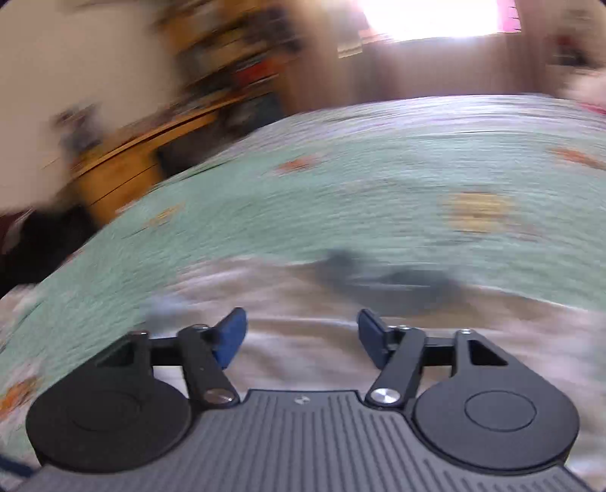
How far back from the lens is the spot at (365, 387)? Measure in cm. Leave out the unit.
15.1
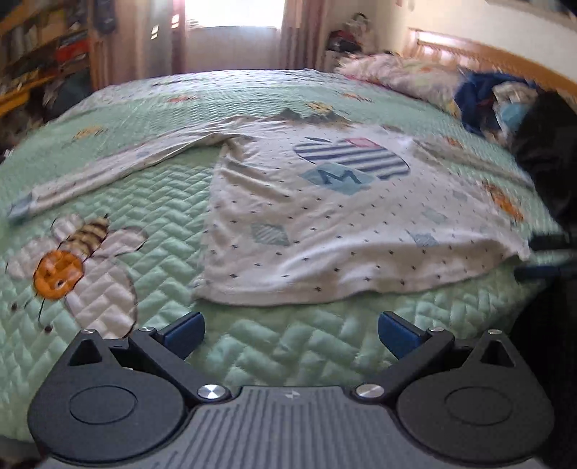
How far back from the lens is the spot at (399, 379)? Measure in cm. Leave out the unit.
6.4
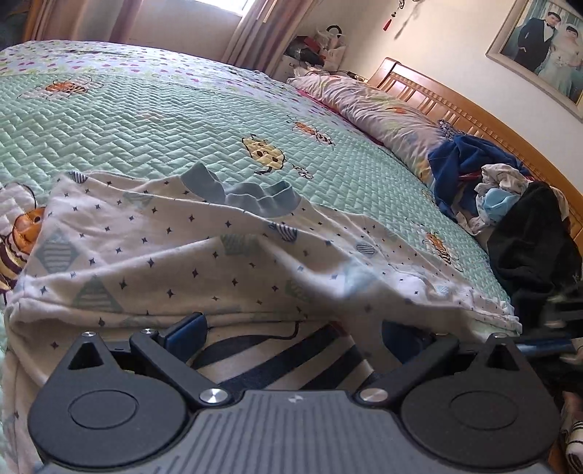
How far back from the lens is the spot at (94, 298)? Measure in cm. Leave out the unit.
11.1
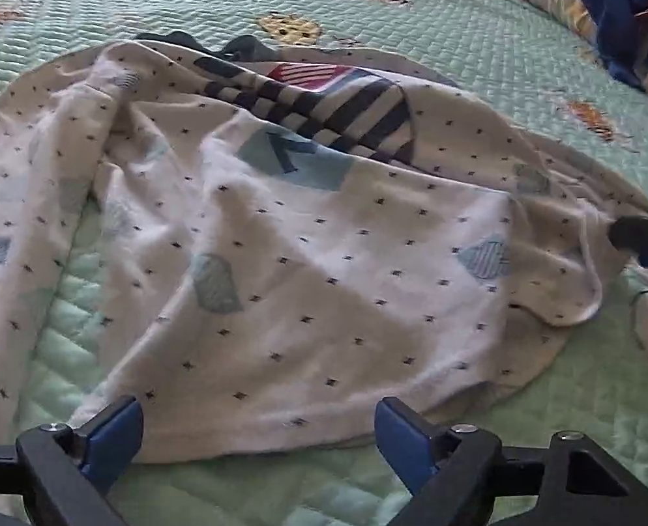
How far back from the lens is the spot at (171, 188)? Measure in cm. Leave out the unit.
23.9
